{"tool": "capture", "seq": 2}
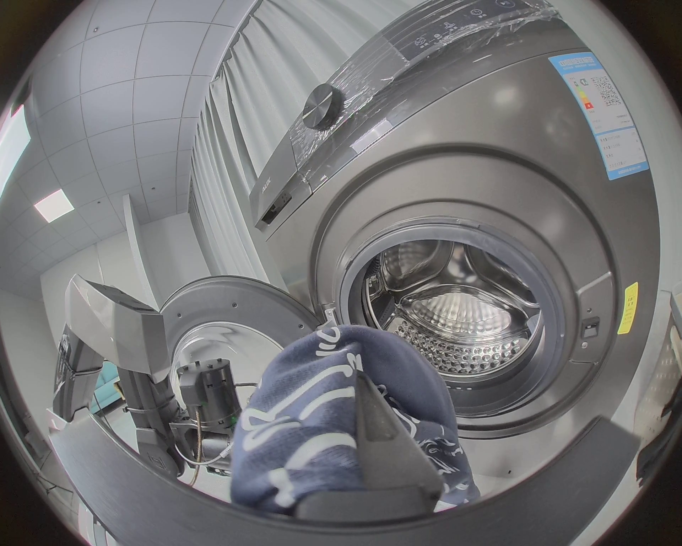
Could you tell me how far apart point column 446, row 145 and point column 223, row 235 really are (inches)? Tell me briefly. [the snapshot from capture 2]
approx 81.6 inches
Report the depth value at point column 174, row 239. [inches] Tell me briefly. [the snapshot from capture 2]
I'd say 120.0 inches.
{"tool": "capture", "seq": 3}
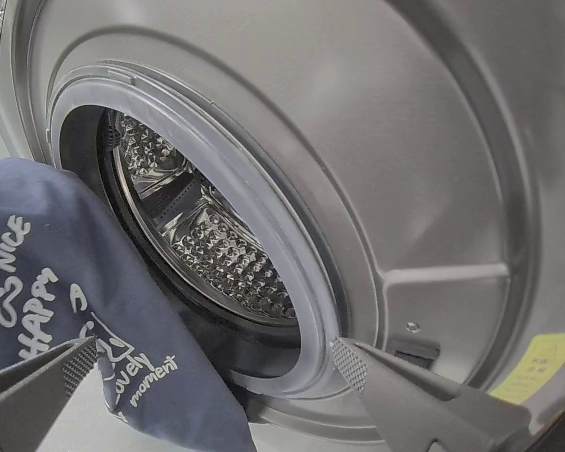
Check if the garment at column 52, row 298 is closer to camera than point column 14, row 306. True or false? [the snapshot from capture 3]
false
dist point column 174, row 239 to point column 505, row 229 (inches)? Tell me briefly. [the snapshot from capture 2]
The distance is about 186.8 inches.
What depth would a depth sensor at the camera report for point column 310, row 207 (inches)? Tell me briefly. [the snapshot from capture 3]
It's roughly 3.3 inches from the lens.
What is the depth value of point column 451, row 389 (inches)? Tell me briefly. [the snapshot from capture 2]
Depth: 11.3 inches.
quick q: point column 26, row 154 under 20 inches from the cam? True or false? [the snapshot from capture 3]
true
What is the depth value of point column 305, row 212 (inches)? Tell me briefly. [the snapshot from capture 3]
About 3.4 inches.
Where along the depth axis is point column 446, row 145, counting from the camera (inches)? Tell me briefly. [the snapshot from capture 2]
Looks like 5.2 inches.
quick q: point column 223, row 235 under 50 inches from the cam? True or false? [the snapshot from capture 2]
false
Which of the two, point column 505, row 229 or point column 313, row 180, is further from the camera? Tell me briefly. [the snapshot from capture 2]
Point column 313, row 180, it's more distant.
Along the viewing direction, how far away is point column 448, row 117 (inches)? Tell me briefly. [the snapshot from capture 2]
I'd estimate 4.6 inches.
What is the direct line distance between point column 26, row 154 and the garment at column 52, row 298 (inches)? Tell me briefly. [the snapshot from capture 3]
11.1 inches or so.
